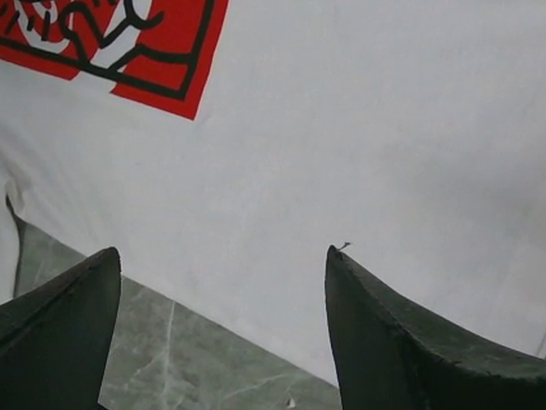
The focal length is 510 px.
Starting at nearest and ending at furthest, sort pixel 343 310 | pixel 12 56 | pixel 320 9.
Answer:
1. pixel 343 310
2. pixel 320 9
3. pixel 12 56

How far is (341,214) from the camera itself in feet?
0.943

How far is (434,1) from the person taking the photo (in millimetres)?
265

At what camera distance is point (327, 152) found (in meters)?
0.289

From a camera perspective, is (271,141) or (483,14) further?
(271,141)

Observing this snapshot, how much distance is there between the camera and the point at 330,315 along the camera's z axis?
0.138 meters

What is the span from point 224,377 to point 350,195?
0.458 ft

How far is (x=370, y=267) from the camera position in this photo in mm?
283

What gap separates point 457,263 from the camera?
26.6cm

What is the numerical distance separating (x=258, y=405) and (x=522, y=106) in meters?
0.223

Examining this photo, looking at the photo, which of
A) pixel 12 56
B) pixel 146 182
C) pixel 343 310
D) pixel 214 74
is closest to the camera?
pixel 343 310

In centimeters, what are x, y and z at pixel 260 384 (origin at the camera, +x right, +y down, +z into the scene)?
(-0.8, 11.0, 31.0)

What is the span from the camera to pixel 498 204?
0.847 ft

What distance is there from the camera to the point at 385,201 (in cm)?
27.9

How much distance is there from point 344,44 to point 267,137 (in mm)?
68

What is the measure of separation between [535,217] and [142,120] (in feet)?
0.779

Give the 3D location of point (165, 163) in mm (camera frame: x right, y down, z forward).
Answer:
(-71, -27, 328)

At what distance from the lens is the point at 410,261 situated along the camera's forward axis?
0.275 meters

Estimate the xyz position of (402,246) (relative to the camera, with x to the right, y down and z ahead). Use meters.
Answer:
(0.069, 0.022, 0.276)

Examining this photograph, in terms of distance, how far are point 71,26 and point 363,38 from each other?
21.1cm

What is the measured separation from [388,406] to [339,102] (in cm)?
22.0

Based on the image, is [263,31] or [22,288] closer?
[263,31]

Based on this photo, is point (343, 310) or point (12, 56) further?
point (12, 56)
